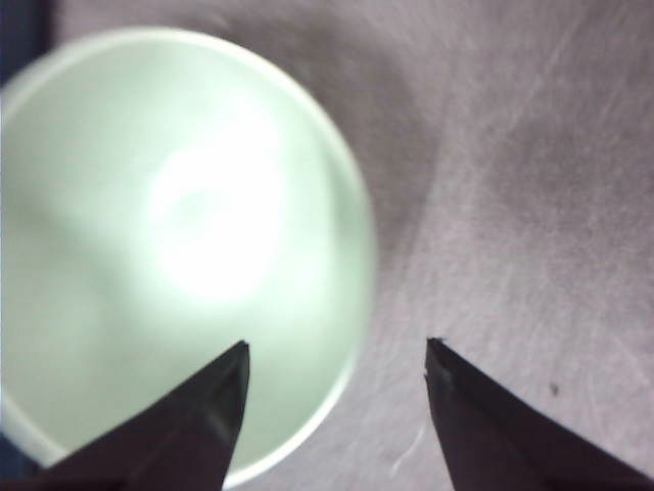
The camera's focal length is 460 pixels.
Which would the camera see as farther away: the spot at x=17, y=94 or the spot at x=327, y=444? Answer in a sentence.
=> Comparing how far the spot at x=17, y=94 and the spot at x=327, y=444 are from the camera, the farther is the spot at x=327, y=444.
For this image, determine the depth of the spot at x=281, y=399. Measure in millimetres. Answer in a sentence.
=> The range from the camera to the spot at x=281, y=399 is 154 millimetres.
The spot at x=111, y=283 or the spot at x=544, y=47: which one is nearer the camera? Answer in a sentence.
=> Of the spot at x=111, y=283 and the spot at x=544, y=47, the camera is closer to the spot at x=544, y=47.
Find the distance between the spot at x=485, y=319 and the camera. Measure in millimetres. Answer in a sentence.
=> In camera coordinates, the spot at x=485, y=319 has a depth of 176 millimetres.
